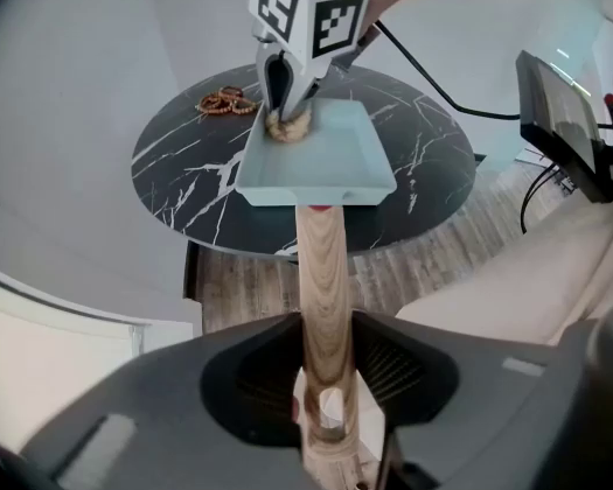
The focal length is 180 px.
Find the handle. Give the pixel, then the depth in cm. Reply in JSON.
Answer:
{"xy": [321, 278], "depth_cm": 11.0}

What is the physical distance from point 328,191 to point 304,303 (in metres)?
0.10

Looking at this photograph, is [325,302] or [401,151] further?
[401,151]

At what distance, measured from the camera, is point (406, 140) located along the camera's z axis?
0.803 feet

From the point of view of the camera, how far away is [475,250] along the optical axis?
0.86m

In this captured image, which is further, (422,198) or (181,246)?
(181,246)

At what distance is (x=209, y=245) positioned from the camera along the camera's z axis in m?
0.18

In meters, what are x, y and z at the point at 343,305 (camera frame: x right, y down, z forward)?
(0.022, 0.037, 0.103)

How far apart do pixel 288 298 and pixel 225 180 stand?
0.71 m

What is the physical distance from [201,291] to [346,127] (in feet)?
3.14

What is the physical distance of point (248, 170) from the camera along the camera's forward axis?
18.1cm

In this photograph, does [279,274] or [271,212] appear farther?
[279,274]

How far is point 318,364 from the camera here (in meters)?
0.09

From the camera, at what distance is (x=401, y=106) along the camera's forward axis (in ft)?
0.98

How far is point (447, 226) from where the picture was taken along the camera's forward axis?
36.35 inches

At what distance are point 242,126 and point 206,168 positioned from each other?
110 mm

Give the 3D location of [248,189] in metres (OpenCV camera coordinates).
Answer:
(-0.056, -0.052, 0.159)

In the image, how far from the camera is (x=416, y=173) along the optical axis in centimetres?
21.4
